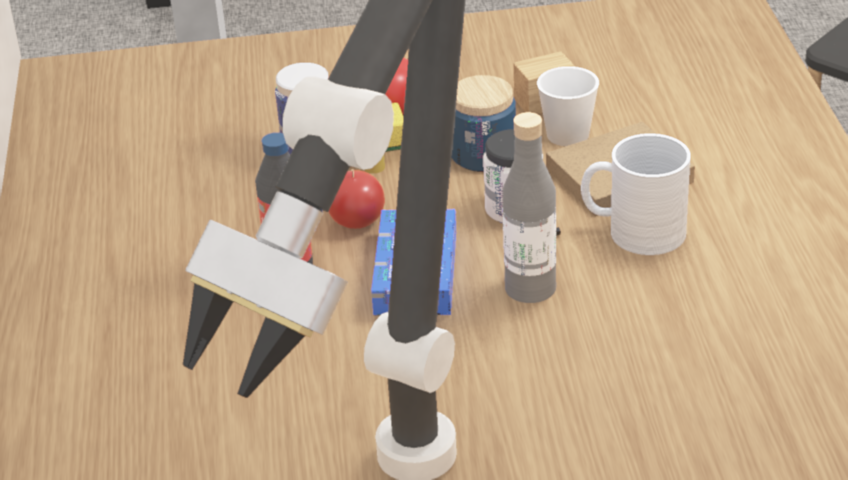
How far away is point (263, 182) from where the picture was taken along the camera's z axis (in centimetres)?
195.9

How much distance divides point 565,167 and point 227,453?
2.003 feet

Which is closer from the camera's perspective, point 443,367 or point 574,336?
point 443,367

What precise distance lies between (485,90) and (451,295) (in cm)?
31.9

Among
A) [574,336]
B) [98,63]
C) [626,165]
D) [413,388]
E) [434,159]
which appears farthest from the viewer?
[98,63]

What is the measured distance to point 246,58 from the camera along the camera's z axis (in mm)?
2457

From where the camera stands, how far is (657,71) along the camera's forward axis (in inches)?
93.32

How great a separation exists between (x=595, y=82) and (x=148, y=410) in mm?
742

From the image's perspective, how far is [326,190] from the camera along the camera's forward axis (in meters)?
1.37

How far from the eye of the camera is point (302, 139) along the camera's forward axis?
4.520ft

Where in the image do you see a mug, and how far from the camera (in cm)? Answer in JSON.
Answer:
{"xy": [645, 199], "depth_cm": 198.5}

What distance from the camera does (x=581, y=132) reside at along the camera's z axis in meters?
2.22

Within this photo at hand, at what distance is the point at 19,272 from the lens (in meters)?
2.07

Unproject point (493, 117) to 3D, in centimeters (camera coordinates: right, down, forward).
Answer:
(8.7, -15.4, 214.1)

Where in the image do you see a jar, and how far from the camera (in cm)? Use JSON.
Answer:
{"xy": [480, 117], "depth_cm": 214.0}

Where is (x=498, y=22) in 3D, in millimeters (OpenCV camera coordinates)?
(110, -320, 2505)

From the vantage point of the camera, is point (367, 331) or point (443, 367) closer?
point (443, 367)

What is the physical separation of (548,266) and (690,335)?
0.18m

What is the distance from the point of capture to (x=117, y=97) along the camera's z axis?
2.39m
